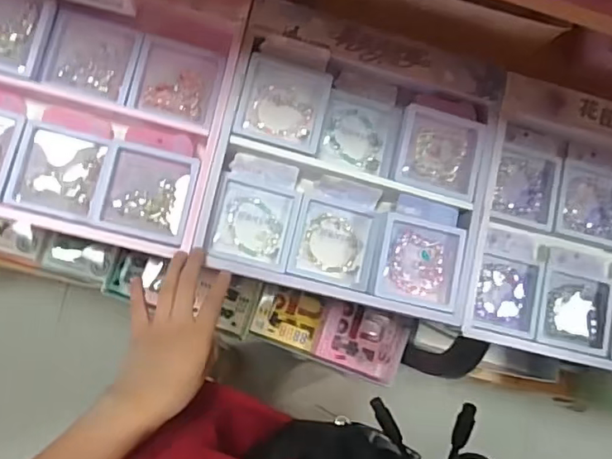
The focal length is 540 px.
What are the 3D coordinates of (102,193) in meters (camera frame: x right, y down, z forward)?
(-0.202, -0.035, 0.519)

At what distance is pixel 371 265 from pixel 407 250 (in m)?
0.041

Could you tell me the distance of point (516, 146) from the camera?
0.640m

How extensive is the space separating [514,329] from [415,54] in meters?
0.321

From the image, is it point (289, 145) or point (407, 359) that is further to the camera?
point (407, 359)

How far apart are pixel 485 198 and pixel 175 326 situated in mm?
350

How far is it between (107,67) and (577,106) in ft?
1.698

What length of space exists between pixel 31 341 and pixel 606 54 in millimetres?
1145

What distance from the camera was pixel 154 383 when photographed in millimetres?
428

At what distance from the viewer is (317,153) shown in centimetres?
57.0

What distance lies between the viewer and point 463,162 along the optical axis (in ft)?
1.992

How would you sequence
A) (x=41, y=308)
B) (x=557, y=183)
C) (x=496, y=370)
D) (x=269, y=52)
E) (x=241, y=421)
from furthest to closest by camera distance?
(x=41, y=308) → (x=496, y=370) → (x=557, y=183) → (x=269, y=52) → (x=241, y=421)

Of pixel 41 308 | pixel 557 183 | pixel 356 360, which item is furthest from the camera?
pixel 41 308

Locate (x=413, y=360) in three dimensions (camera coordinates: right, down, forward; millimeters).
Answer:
(150, 187, 794)

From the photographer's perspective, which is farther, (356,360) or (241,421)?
(356,360)

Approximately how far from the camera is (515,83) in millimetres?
619

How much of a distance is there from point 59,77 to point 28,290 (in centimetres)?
74.1

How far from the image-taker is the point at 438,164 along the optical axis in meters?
0.605

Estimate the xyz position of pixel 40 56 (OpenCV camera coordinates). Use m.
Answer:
(-0.265, -0.173, 0.517)

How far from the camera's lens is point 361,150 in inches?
23.91

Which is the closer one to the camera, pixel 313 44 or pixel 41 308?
pixel 313 44

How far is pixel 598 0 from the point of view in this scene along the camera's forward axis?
350 millimetres

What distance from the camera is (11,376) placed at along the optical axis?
1.130m
